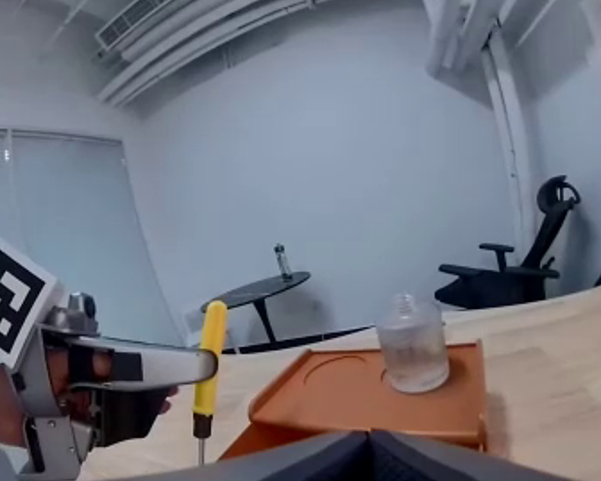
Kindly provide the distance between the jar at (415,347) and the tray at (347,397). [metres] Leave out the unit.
0.09
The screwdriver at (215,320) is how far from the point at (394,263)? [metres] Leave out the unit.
1.94
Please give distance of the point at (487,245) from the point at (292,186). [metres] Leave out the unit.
1.51
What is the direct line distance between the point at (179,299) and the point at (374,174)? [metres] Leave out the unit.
2.16
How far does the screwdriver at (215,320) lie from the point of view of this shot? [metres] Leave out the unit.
0.22
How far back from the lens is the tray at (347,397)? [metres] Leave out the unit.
0.24
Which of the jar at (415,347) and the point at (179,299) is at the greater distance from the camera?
point at (179,299)
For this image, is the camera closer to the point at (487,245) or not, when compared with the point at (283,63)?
yes
